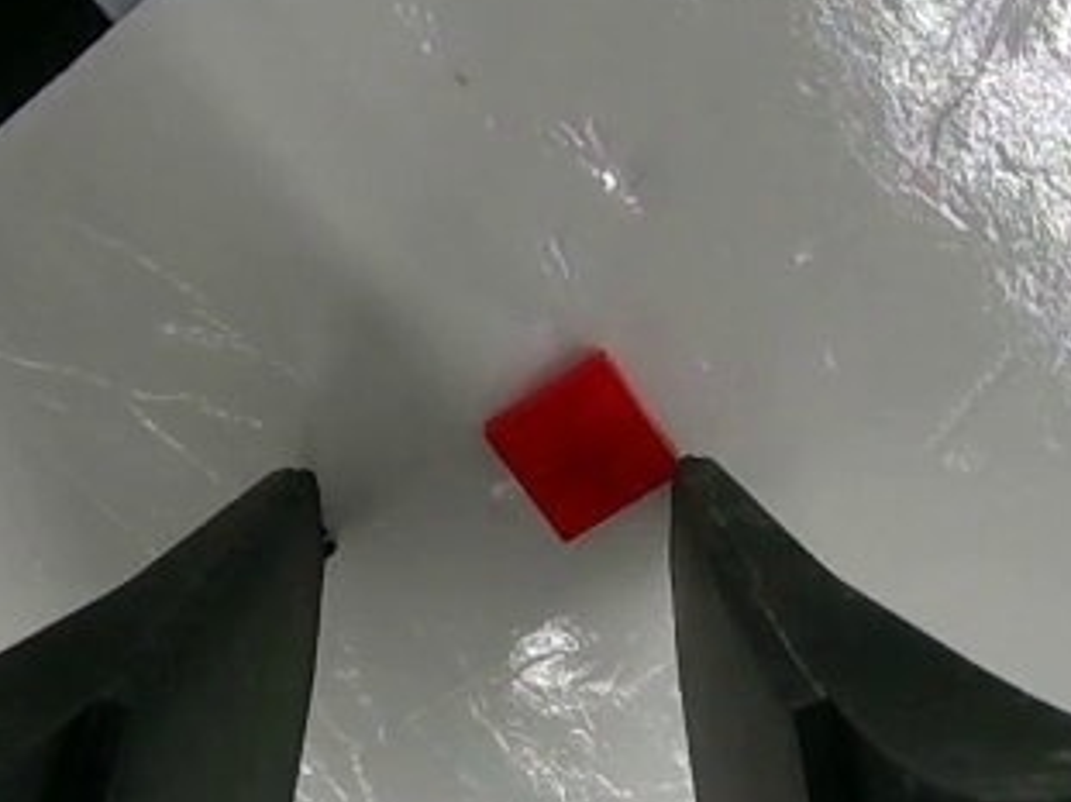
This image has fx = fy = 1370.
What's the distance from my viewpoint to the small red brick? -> 152mm, roughly.
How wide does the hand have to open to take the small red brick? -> Approximately 16mm.
